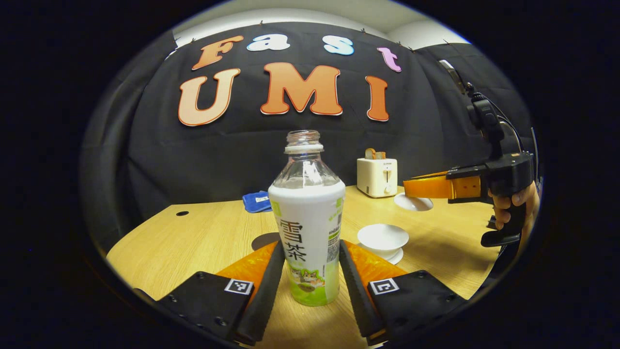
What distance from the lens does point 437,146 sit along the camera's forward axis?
82.2 cm

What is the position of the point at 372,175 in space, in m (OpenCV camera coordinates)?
(0.238, -0.005, 0.555)

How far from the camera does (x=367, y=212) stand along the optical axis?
1.326 ft

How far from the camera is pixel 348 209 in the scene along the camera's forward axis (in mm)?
445

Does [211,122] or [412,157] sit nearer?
[211,122]

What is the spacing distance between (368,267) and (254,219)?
0.375 meters

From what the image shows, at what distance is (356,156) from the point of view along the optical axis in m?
0.723

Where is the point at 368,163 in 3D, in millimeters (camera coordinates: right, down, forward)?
(231, -59, 573)

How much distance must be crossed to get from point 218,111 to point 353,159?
25.74 inches

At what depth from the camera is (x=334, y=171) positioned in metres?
0.716

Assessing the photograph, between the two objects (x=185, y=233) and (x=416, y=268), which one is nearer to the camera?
(x=416, y=268)

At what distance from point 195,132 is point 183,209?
1.180 ft

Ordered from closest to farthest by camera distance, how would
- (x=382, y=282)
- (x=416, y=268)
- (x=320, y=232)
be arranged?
(x=382, y=282) → (x=320, y=232) → (x=416, y=268)

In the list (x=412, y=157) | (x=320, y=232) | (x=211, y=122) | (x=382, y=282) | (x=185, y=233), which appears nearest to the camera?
(x=382, y=282)

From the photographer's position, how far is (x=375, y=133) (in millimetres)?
710

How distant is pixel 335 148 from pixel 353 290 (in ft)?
2.170

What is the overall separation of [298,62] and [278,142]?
1.497ft

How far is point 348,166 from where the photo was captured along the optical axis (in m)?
0.729

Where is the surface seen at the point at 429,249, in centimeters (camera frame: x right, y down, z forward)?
(21.5, 14.8, 18.4)

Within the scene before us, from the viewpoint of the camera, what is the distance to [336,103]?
624 millimetres

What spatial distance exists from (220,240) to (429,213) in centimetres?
54.6

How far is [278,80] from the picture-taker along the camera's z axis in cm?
52.4
